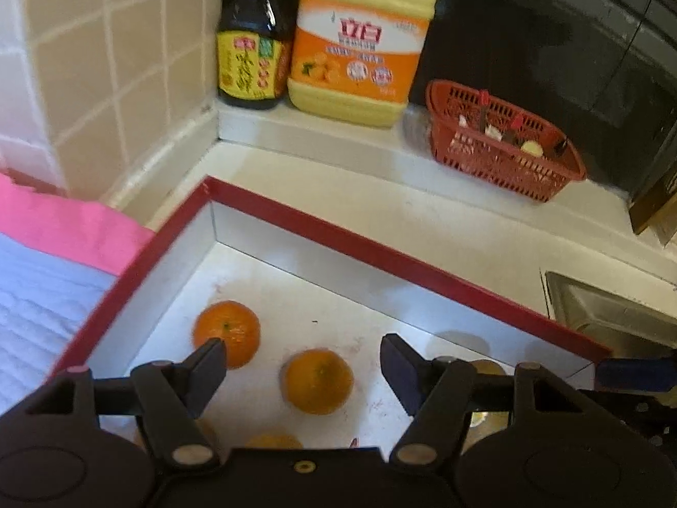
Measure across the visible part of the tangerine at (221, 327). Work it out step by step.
True size ≈ 4.0 cm
Edge pixels: (200, 313), (257, 350)
Size in the image = √((257 - 200)² + (350 - 313)²) = 68 px
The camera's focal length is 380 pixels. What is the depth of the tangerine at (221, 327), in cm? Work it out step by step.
Distance from the camera = focal length × true size / size in the image = 380 × 4.0 / 68 = 22.4 cm
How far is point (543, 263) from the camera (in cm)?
39.1
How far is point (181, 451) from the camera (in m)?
0.06
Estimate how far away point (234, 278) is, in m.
0.27
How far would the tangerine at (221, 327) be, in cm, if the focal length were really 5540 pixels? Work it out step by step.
Distance from the camera = focal length × true size / size in the image = 5540 × 4.0 / 68 = 325.9 cm
